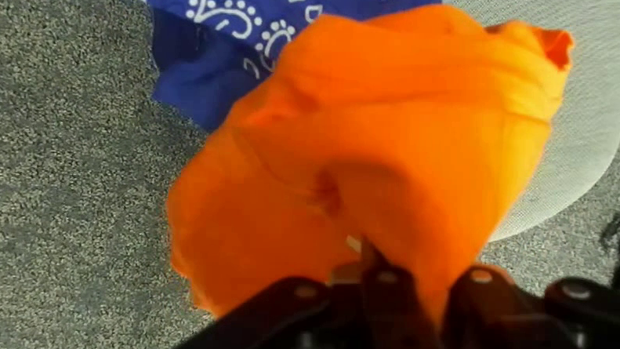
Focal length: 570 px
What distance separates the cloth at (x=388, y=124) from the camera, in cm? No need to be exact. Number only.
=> 13
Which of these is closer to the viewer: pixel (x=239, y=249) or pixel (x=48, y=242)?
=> pixel (x=239, y=249)
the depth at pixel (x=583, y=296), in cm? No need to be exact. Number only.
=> 12
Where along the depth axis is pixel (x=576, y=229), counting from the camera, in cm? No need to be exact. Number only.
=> 130
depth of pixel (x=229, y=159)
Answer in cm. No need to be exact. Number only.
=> 16
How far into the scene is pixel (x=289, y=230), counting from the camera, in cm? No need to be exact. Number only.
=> 15
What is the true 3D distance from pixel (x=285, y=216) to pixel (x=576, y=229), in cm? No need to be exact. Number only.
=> 130
